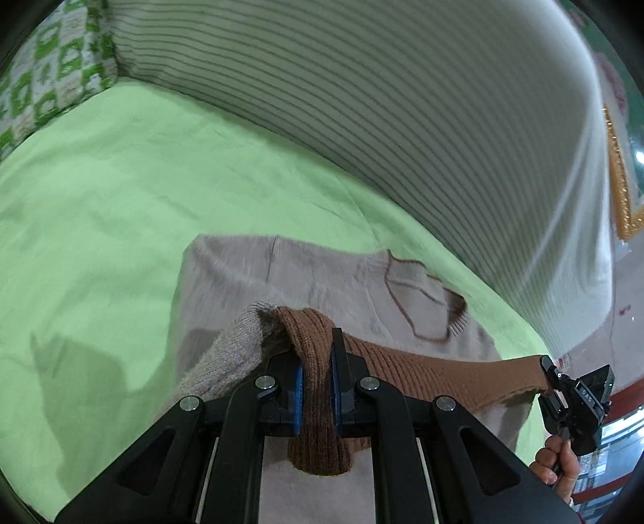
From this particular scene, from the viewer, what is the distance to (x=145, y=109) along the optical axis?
197mm

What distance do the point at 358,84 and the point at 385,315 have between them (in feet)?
0.79

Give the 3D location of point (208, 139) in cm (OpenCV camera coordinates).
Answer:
(-11.4, -13.7, 22.2)

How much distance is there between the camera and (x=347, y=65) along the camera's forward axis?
195mm

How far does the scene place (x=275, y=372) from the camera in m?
0.08

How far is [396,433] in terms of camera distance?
0.05 m

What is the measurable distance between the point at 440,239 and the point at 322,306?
0.21 m

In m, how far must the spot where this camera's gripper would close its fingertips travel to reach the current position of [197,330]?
0.10

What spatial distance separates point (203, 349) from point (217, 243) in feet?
0.29

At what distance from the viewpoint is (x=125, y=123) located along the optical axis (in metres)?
0.18

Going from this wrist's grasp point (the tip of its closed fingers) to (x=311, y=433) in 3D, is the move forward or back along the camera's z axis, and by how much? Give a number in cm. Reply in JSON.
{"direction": "back", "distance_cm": 4.6}

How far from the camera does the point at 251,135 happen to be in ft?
0.78

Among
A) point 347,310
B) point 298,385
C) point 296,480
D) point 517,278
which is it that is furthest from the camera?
point 517,278

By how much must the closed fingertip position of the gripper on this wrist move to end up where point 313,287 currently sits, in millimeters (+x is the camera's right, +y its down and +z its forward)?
(-1, -18, 84)

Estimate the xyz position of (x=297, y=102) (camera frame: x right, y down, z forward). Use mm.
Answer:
(-20, -179, 228)

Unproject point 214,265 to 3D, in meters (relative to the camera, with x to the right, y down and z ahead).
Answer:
(-0.082, -0.002, 0.192)

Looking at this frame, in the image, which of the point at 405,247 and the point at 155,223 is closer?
the point at 155,223

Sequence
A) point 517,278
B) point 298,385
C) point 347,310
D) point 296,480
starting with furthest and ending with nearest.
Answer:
point 517,278
point 347,310
point 296,480
point 298,385

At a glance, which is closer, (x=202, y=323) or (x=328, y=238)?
(x=202, y=323)

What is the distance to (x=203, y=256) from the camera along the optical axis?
190 millimetres

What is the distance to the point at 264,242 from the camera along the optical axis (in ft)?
0.70

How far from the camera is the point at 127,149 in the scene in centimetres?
18.6

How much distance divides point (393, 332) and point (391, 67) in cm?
27.9

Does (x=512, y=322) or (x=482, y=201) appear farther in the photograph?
(x=512, y=322)

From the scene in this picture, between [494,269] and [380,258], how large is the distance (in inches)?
9.56

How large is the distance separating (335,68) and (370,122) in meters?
0.07

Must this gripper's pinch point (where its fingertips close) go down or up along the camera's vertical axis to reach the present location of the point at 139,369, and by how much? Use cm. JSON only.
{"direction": "down", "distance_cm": 4.1}
